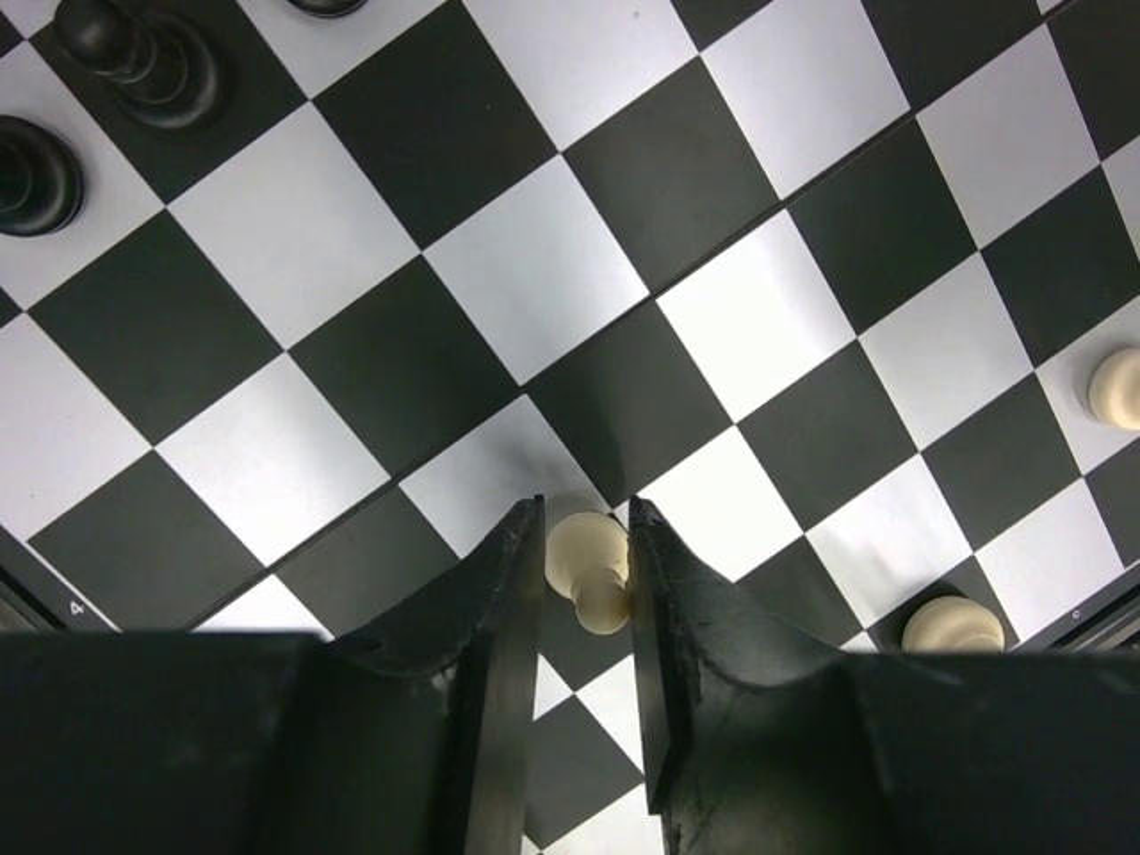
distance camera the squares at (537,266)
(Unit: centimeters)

About 14.9 cm.

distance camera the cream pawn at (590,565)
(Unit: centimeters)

About 14.9 cm.

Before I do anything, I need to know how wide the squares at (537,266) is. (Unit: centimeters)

About 3.5 cm.

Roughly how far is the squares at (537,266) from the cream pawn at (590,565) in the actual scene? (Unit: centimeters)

About 6.5 cm.

